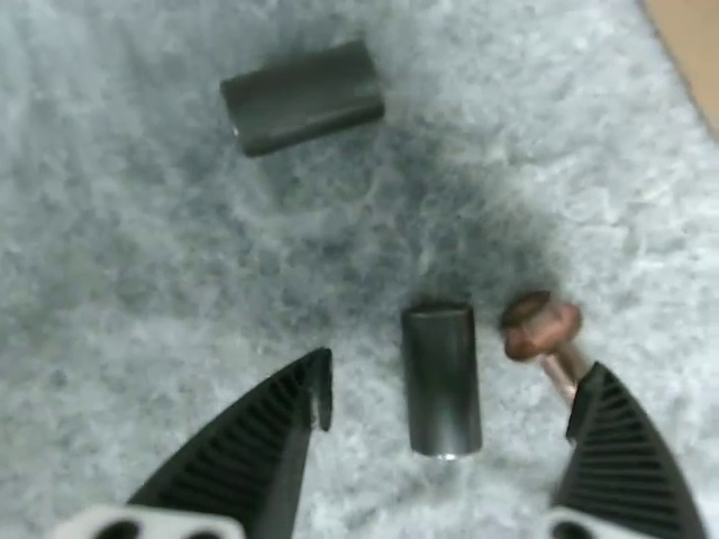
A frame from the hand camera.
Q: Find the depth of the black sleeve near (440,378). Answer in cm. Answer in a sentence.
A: The black sleeve near (440,378) sits about 11.7 centimeters away.
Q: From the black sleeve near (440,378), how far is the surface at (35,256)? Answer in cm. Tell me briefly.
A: roughly 10.1 centimeters
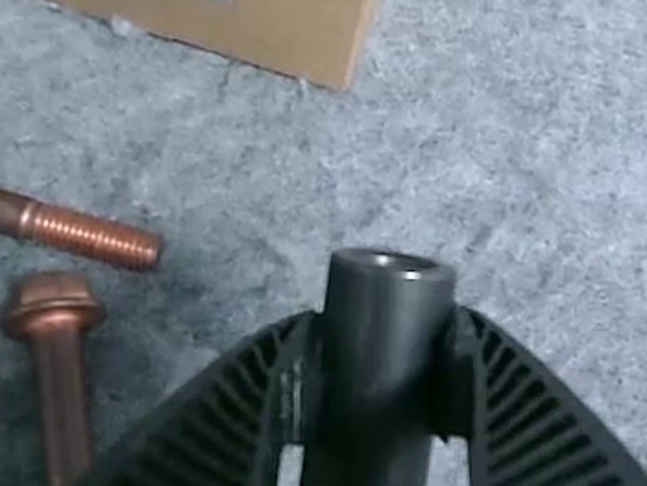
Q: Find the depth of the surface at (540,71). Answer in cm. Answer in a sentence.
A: The surface at (540,71) sits about 24.6 centimeters away.
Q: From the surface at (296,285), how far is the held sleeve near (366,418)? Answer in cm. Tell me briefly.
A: roughly 8.0 centimeters
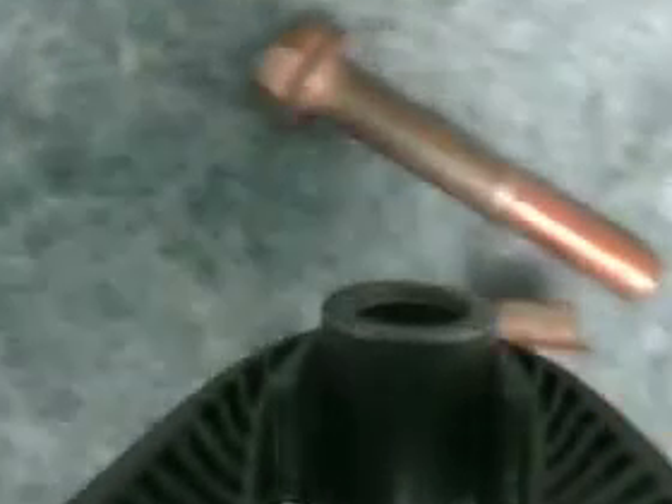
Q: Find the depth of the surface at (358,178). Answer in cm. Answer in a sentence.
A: The surface at (358,178) sits about 18.4 centimeters away.
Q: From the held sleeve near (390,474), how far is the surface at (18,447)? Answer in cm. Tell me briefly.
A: roughly 8.8 centimeters
